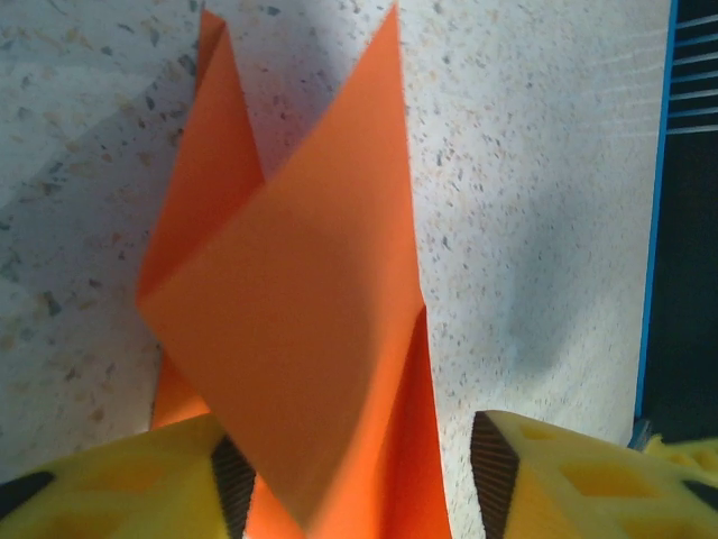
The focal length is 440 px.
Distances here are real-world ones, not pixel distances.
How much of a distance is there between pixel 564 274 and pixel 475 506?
151 mm

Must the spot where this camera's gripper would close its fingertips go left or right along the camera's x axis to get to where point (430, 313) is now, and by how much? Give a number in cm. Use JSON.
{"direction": "right", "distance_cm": 2.7}

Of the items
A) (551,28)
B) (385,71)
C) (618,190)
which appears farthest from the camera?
(618,190)

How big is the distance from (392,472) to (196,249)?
11.0cm

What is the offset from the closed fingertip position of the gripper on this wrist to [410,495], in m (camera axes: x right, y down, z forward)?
(0.018, 0.051, 0.071)

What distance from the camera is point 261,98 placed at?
0.108 m

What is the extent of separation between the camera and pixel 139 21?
86 mm

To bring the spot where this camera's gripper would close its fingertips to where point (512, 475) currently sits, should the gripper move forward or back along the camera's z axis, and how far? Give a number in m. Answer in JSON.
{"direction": "back", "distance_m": 0.024}

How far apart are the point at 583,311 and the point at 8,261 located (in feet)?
1.094

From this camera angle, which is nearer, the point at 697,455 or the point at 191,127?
the point at 191,127

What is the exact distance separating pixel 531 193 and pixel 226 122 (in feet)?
0.579

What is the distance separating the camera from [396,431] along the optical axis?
0.519 feet

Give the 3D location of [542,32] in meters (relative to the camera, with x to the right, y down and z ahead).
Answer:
(0.093, -0.120, 0.219)

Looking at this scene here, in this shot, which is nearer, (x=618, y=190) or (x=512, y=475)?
(x=512, y=475)

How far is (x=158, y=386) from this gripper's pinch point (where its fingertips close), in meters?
0.047

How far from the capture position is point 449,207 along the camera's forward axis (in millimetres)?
174

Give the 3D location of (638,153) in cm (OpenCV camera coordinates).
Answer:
(25.0, -10.3, 38.7)

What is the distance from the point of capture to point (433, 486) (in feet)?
0.540

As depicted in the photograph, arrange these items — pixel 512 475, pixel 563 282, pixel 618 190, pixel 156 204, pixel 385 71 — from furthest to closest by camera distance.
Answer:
pixel 618 190 → pixel 563 282 → pixel 385 71 → pixel 156 204 → pixel 512 475

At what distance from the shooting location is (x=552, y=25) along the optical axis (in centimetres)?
22.7

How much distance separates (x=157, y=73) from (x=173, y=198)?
2.6 centimetres

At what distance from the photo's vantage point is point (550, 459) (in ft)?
0.222

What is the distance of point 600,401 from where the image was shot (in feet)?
1.264

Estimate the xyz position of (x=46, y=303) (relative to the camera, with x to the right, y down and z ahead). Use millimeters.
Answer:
(-58, 6, 80)

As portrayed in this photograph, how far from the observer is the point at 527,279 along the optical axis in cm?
23.8

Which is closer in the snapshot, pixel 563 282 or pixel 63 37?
pixel 63 37

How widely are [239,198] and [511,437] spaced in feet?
0.257
